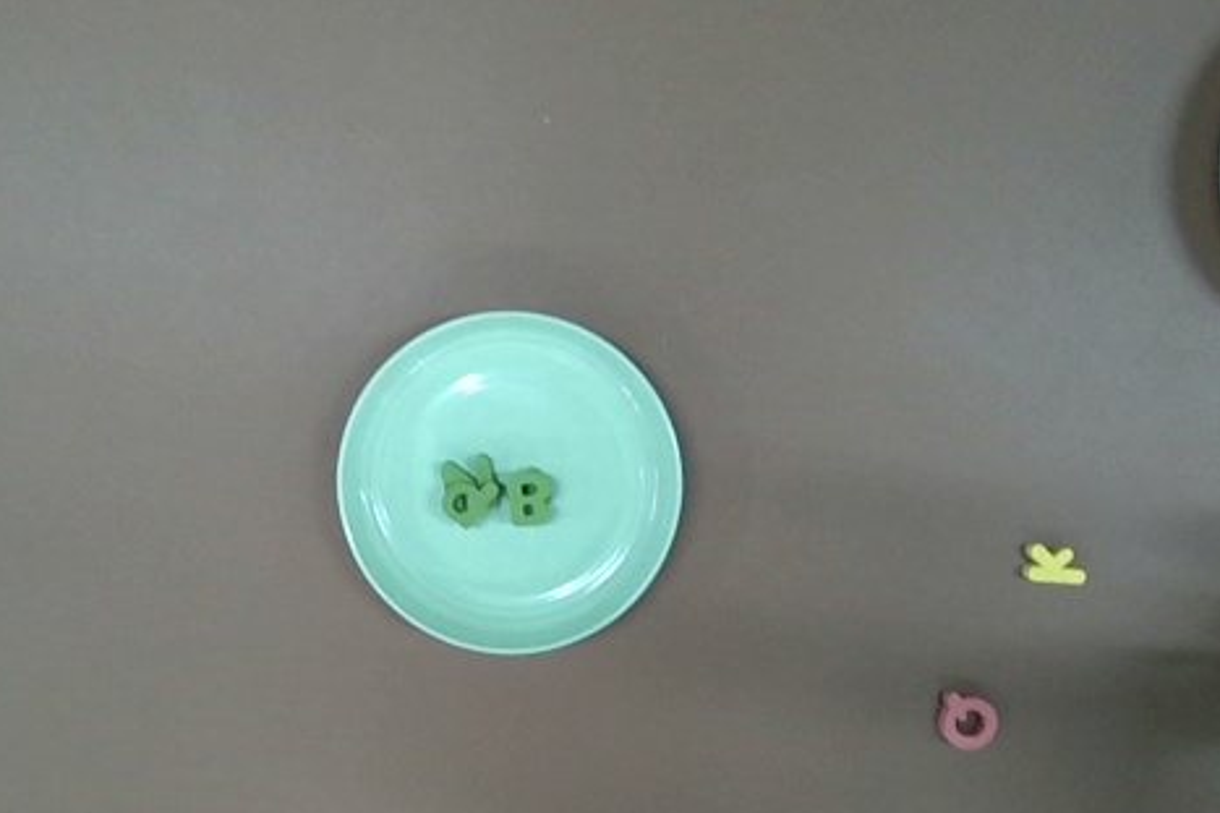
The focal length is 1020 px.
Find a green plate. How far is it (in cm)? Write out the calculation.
Location: (515, 388)
Edge pixels: (338, 482), (680, 482)
Size in pixels = 680 − 338 = 342 px
True size ≈ 19.9 cm
Distance = focal length × true size / size in pixels = 1020 × 19.9 / 342 = 59.4 cm
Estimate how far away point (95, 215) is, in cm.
59.9
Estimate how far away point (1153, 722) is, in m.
0.614
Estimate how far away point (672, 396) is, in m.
0.598
